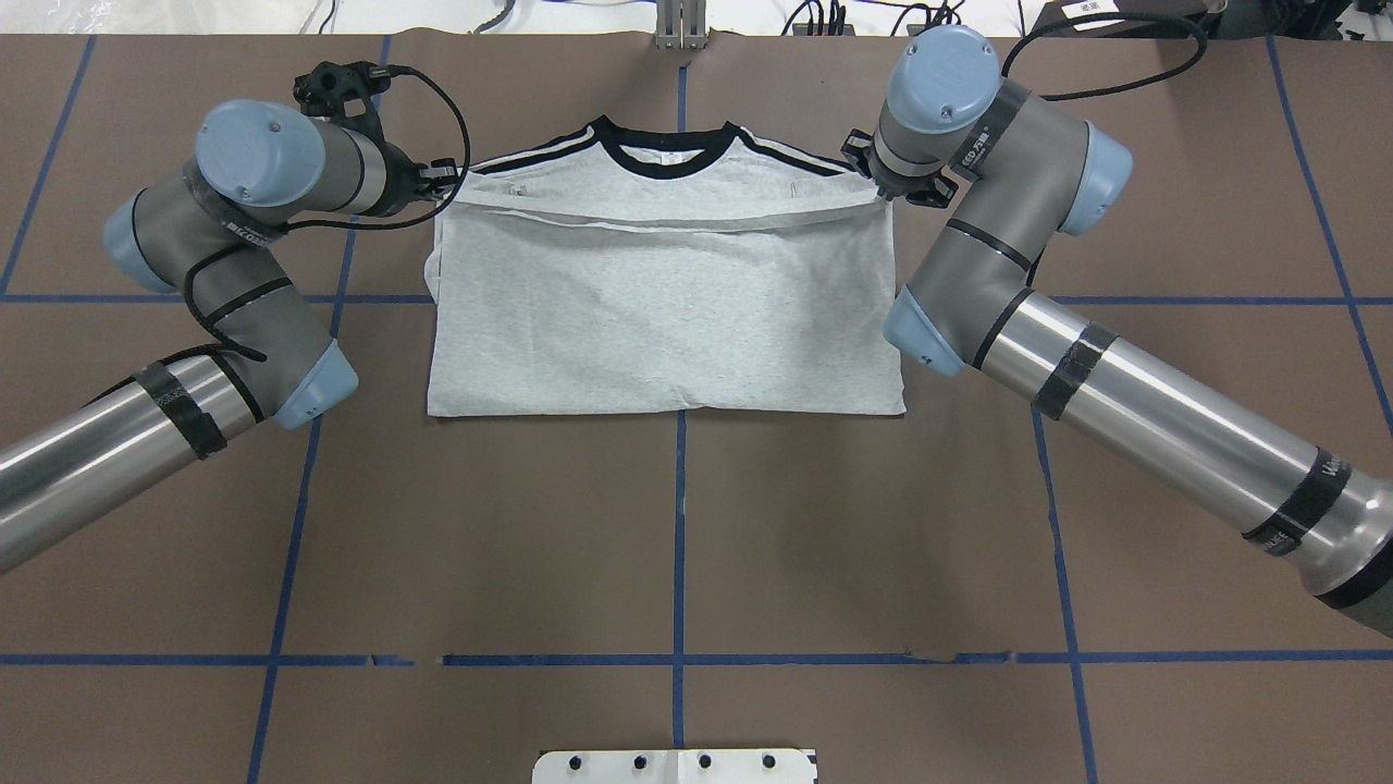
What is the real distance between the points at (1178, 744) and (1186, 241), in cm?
57.9
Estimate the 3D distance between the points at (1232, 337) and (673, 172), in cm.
69.2
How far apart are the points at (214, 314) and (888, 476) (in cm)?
65.0
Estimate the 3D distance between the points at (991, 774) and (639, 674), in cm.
35.0
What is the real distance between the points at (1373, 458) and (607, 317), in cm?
86.7
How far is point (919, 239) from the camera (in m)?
0.934
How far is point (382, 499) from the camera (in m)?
0.812
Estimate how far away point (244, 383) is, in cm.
60.0
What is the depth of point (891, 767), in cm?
72.6
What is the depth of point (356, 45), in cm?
103.1
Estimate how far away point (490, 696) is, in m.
0.740
